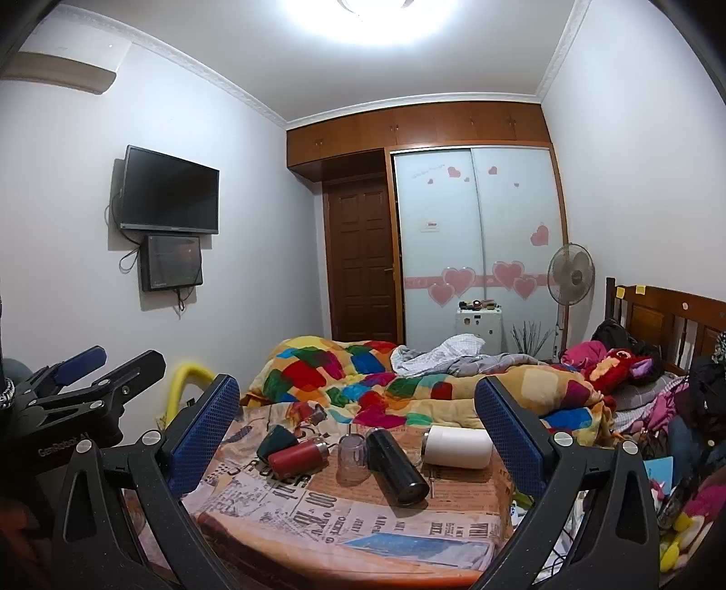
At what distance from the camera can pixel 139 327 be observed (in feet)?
3.616

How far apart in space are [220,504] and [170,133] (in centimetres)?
179.0

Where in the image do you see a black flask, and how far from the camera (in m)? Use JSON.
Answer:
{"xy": [396, 460], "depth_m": 0.451}

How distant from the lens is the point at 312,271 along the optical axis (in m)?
3.069

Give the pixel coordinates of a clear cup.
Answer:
[353,456]

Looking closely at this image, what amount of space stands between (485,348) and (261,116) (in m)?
2.700

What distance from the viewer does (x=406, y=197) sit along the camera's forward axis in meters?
2.275

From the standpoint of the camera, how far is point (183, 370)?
4.322 ft

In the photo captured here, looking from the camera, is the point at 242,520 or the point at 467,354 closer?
the point at 242,520

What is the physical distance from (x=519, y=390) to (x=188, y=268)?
1629mm

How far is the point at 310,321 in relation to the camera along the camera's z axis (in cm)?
297.4

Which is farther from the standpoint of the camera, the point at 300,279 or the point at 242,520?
the point at 300,279

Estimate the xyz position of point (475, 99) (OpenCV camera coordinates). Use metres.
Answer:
(1.090, -1.802, 1.862)

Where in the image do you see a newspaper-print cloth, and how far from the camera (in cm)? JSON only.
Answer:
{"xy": [344, 508], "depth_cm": 40.0}

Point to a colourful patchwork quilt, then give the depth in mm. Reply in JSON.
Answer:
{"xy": [363, 368], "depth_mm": 1250}

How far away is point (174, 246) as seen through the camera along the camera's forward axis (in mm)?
1260

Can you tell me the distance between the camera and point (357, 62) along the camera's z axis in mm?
1504

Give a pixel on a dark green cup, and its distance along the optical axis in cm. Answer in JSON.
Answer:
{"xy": [275, 443], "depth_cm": 53.7}

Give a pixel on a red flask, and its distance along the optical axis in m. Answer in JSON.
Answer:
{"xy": [297, 459], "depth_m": 0.496}

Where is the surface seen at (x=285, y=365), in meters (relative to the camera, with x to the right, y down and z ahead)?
(-0.282, 0.266, 1.100)

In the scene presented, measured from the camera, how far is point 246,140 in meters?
1.884

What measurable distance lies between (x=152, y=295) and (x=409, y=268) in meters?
1.926

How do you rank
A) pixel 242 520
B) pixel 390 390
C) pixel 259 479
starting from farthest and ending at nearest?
pixel 390 390 → pixel 259 479 → pixel 242 520
